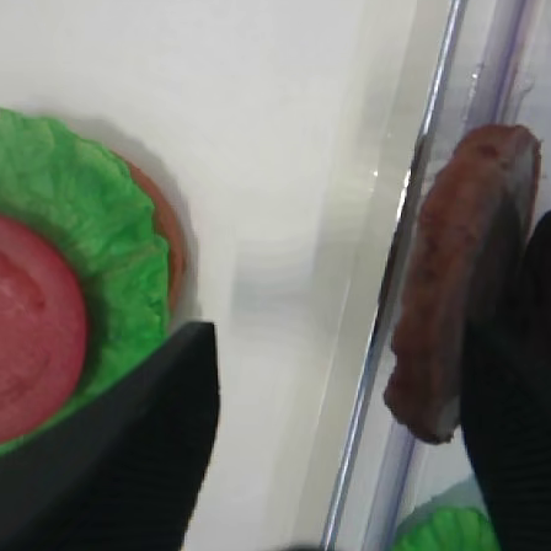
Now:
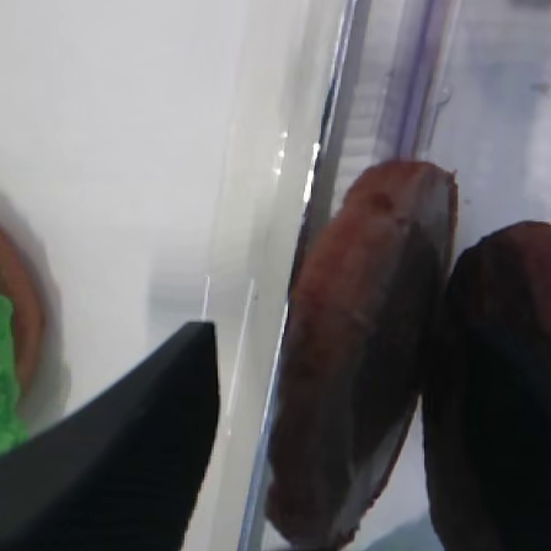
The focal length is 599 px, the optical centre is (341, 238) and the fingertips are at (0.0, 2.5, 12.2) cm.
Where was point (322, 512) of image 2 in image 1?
[436, 396]
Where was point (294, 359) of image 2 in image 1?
[419, 268]
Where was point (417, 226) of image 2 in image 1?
[513, 177]
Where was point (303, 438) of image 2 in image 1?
[423, 331]
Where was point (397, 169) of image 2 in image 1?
[497, 129]
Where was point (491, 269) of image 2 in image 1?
out of view
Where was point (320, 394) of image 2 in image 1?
[440, 294]
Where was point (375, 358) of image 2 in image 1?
[481, 275]
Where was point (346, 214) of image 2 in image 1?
[458, 160]
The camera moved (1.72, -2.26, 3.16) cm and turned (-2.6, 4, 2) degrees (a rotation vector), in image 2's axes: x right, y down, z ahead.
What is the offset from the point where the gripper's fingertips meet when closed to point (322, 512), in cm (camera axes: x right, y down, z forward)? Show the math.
In image 1: (436, 396)
Lens distortion: small
Without the rotation = (436, 396) rotated by (2.6, -4, -2) degrees = (398, 363)
Parallax in y = 363 - 512 = -149 px
Pixels from centre = 363 - 238 = 125 px
Depth = (focal length · move down - pixels from centre · move ahead) / parallax = (599 · (-2.26) - 125 · 3.16) / (-149) = (-1353.74 - 395) / (-149) = -1748.74 / (-149) = 11.7 cm
Right of the camera = (x - centre x) · depth / focal length = (322 - 341) · 11.7 / 599 = -0.4 cm
Down from the camera = (y - centre y) · depth / focal length = (512 - 238) · 11.7 / 599 = 5.4 cm
From the fingertips = (right, down, depth) - fingertips = (-0.4, 5.4, 11.7) - (0.0, 2.5, 12.2) = (-0.4, 2.9, -0.5) cm
Between the fingers? no
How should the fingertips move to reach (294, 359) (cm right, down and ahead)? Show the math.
In image 1: (419, 268)
Lens distortion: small
Without the rotation = (419, 268) rotated by (2.6, -4, -2) degrees = (377, 239)
Parallax in y = 239 - 359 = -120 px
Pixels from centre = 239 - 238 = 1 px
Depth = (focal length · move down - pixels from centre · move ahead) / parallax = (599 · (-2.26) - 1 · 3.16) / (-120) = (-1353.74 - 3.16) / (-120) = -1356.9 / (-120) = 11.3 cm
Right of the camera = (x - centre x) · depth / focal length = (294 - 341) · 11.3 / 599 = -0.9 cm
Down from the camera = (y - centre y) · depth / focal length = (359 - 238) · 11.3 / 599 = 2.3 cm
From the fingertips = (right, down, depth) - fingertips = (-0.9, 2.3, 11.3) - (0.0, 2.5, 12.2) = (-0.9, -0.2, -0.9) cm
Between the fingers? yes
